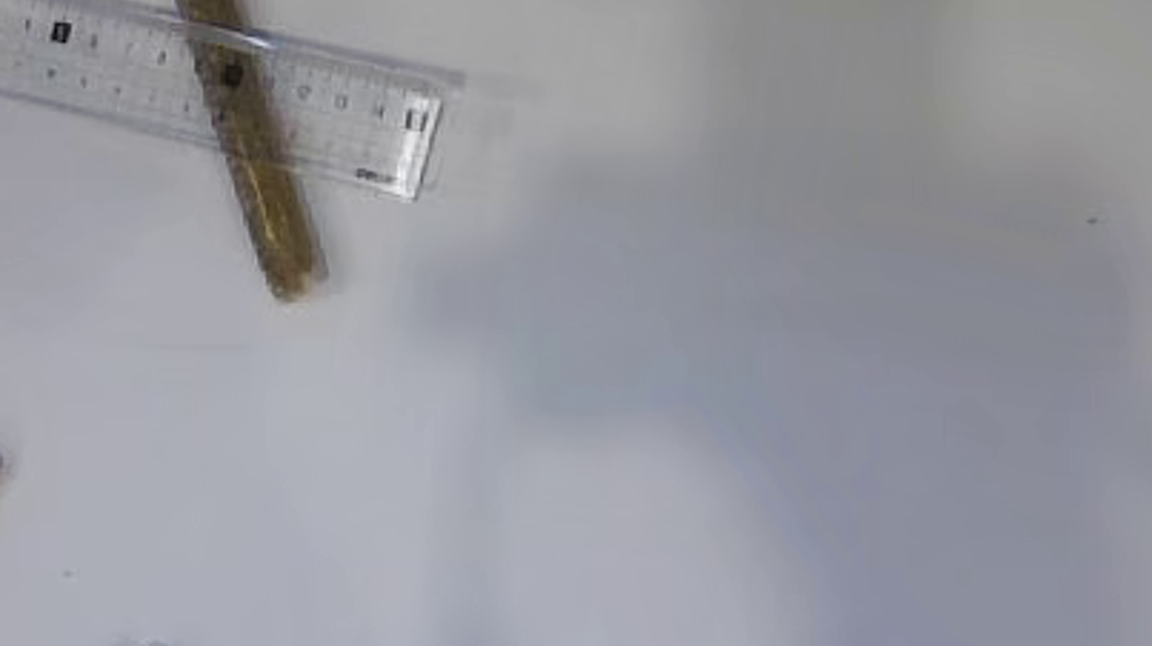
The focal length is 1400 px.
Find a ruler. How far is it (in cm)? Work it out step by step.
Pixel: (358, 115)
Edge pixels: (149, 130), (174, 16)
Size in the image = sqrt((174 - 149)**2 + (130 - 16)**2) = 117 px
Real size ~ 2.9 cm
Distance from the camera = focal length * real size / size in the image = 1400 * 2.9 / 117 = 34.7 cm
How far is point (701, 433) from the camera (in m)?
0.34
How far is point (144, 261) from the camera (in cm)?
36.1
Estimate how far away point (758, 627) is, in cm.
33.3
